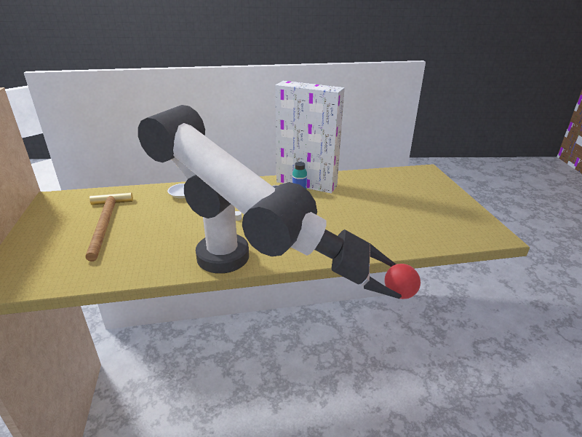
deeper object, point (270, 180) vs the hammer at pixel (104, 219):
Point (270, 180).
the box at pixel (308, 132) camera depth:
116.3 cm.
point (425, 202) range from camera:
118.7 cm.
more distant of the bottle at pixel (300, 174) / point (293, 74):
Point (293, 74).
farther from camera (point (313, 97) vs point (397, 285)):
Point (313, 97).
